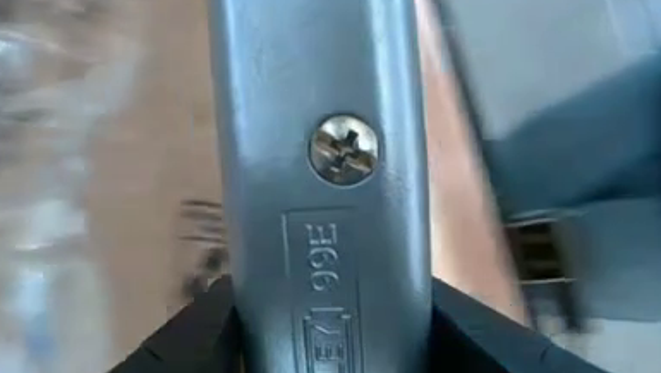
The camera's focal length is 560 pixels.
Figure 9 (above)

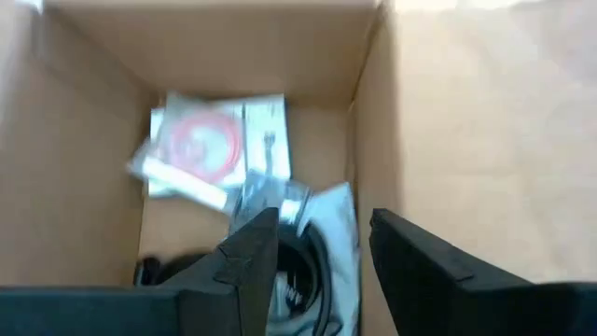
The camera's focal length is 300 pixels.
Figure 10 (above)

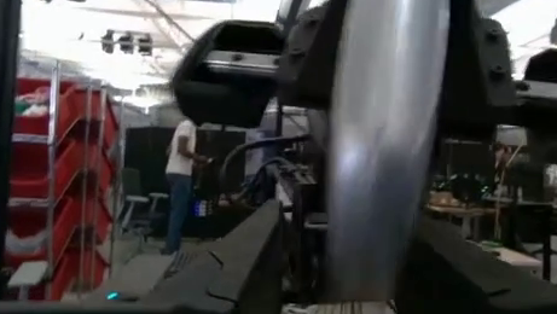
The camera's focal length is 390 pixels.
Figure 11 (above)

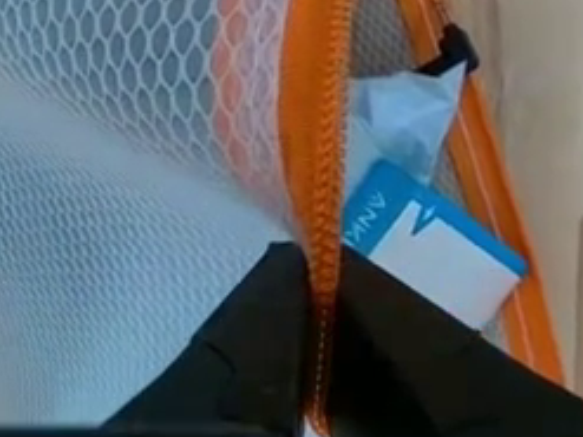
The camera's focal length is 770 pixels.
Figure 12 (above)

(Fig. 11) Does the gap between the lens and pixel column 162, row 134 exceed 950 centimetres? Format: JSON {"answer": false}
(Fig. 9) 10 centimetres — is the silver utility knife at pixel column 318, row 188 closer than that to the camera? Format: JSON {"answer": true}
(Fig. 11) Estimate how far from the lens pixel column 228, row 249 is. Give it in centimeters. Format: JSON {"answer_cm": 7.7}
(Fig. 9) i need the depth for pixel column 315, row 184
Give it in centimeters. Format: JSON {"answer_cm": 7.7}
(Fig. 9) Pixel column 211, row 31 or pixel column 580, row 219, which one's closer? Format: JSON {"answer": "pixel column 211, row 31"}
